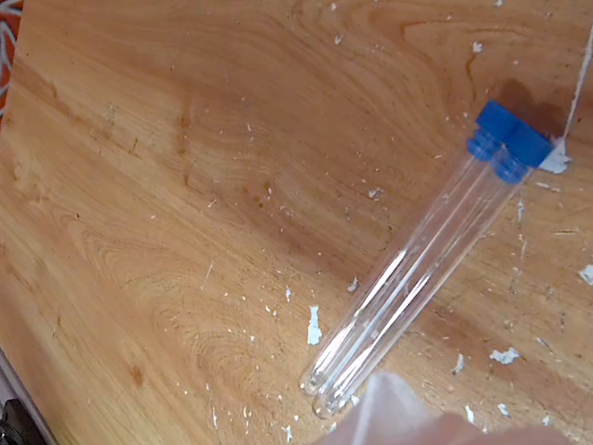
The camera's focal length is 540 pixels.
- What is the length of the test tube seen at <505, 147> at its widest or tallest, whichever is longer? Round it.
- Roughly 0.16 m
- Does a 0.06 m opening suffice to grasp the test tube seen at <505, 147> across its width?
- Yes
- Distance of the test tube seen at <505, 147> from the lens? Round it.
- Roughly 0.21 m
